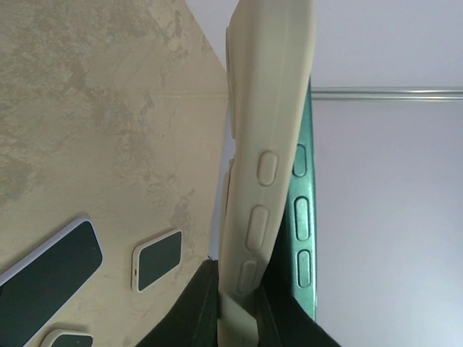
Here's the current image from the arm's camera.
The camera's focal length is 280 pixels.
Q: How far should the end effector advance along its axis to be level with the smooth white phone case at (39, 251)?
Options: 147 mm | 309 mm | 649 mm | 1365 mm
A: 147 mm
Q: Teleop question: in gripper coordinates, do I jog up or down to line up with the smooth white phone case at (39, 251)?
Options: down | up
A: down
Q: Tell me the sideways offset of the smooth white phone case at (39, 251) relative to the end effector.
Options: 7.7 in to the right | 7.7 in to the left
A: 7.7 in to the left
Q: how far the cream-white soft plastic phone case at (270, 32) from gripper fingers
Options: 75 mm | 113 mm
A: 75 mm
